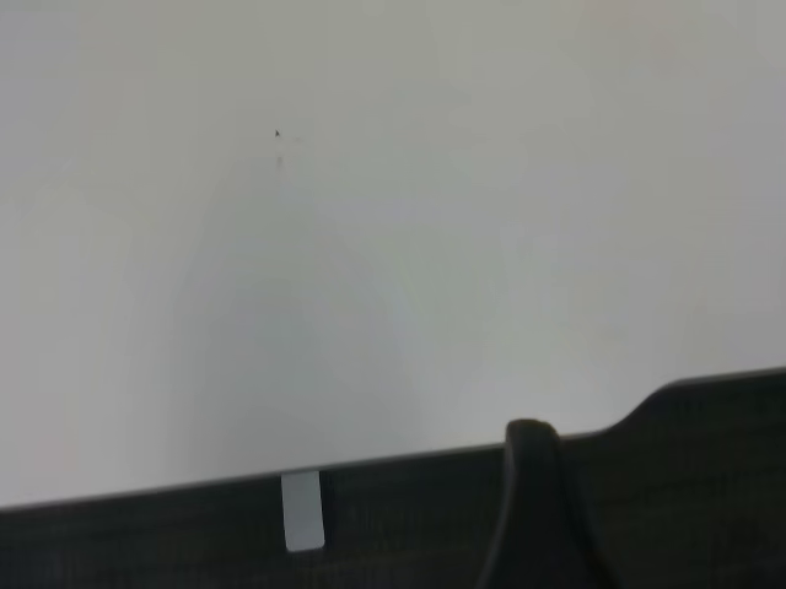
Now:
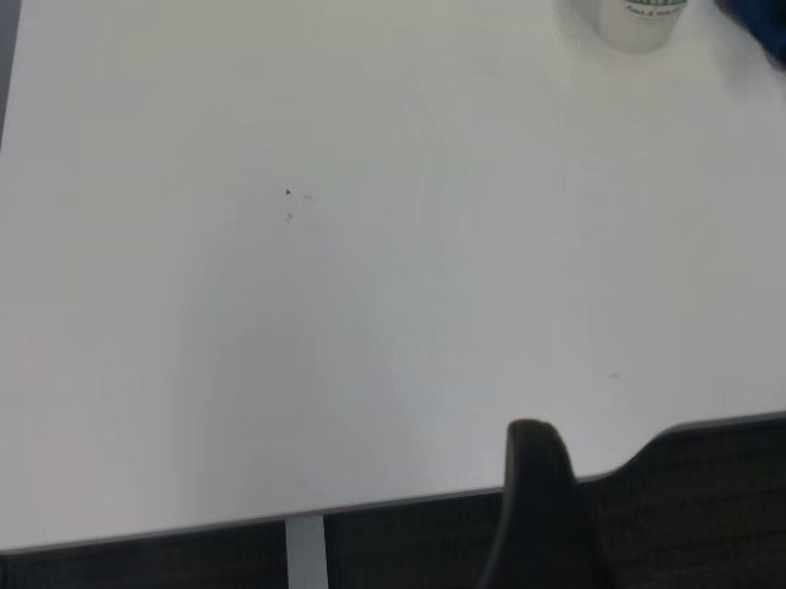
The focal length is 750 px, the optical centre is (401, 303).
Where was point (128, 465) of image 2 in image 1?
[119, 421]
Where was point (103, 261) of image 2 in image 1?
[87, 209]
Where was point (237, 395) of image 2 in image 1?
[230, 350]
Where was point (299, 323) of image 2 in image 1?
[292, 275]
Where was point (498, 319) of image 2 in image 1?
[498, 271]
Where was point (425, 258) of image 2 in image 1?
[423, 207]
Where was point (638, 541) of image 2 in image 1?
[627, 479]
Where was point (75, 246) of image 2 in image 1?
[56, 192]
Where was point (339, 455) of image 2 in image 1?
[336, 411]
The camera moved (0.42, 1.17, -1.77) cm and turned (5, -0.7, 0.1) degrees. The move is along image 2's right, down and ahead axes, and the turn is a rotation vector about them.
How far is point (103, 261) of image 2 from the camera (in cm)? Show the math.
Match in image 1: (87, 209)
Lens distortion: small
Corrected for the turn = (87, 209) rotated by (-5, 0.7, -0.1) degrees = (100, 276)
Parallax in y = 276 - 261 = 15 px
Pixels from centre = 276 - 303 = -27 px
Depth = (focal length × move down - pixels from centre × move ahead) / parallax = (750 × 1.17 - (-27) × (-1.77)) / 15 = (877.5 - 47.79) / 15 = 829.71 / 15 = 55.3 cm
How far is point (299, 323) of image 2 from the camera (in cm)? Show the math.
Match in image 1: (292, 275)
Lens distortion: small
Corrected for the turn = (292, 275) rotated by (-5, 0.7, -0.1) degrees = (301, 341)
Parallax in y = 341 - 323 = 18 px
Pixels from centre = 341 - 303 = 38 px
Depth = (focal length × move down - pixels from centre × move ahead) / parallax = (750 × 1.17 - 38 × (-1.77)) / 18 = (877.5 - (-67.26)) / 18 = 944.76 / 18 = 52.5 cm
